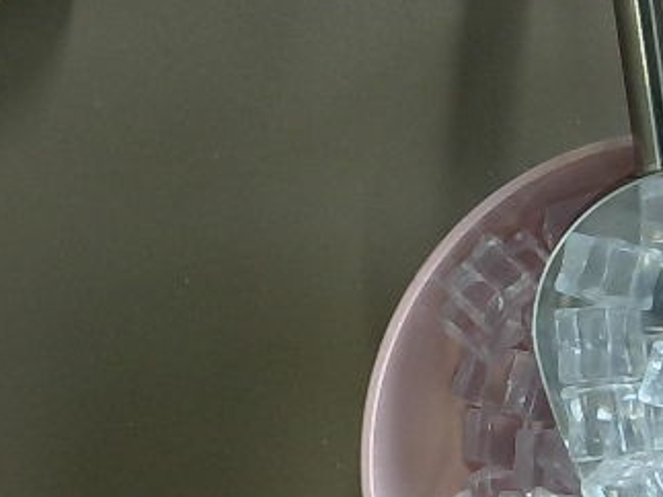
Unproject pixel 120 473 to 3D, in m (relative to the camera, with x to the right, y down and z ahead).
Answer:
(-0.082, 0.088, 0.374)

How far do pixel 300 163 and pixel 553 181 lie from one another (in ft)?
0.418

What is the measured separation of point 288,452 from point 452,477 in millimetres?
67

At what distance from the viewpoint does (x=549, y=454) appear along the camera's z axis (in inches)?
12.67

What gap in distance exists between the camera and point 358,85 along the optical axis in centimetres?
39.3

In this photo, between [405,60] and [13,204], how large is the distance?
166 millimetres

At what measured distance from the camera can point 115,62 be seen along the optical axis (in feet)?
1.296

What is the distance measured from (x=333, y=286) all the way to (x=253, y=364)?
0.146ft

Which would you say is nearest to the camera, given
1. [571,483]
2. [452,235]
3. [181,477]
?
[452,235]

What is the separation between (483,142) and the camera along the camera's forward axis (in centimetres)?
38.9

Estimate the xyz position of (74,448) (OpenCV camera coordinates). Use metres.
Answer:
(-0.099, 0.078, 0.376)

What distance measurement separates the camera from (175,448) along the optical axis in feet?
1.231

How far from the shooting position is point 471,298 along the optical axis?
1.055 ft

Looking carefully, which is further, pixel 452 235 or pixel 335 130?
pixel 335 130

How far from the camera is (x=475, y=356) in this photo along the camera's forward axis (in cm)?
34.6

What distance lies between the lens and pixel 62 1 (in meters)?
0.399

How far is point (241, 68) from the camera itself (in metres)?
0.394

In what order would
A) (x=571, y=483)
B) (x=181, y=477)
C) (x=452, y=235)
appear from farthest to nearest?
(x=181, y=477) → (x=571, y=483) → (x=452, y=235)

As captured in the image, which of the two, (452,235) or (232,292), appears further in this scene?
(232,292)

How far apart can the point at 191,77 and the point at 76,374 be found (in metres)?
0.127

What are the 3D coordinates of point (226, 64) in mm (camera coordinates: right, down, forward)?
(-41, -74, 394)

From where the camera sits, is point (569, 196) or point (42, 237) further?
point (42, 237)

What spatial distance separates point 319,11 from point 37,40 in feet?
0.367
